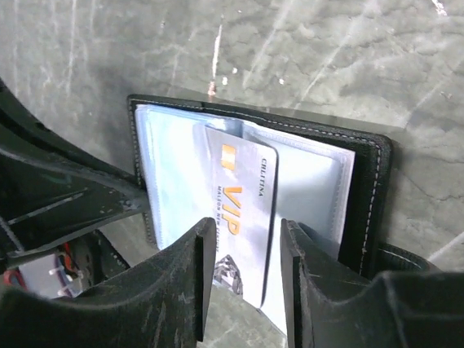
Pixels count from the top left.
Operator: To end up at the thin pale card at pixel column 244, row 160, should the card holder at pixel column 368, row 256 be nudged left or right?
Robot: Left.
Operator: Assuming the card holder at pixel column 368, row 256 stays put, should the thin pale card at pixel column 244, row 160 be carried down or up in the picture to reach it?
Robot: Down.
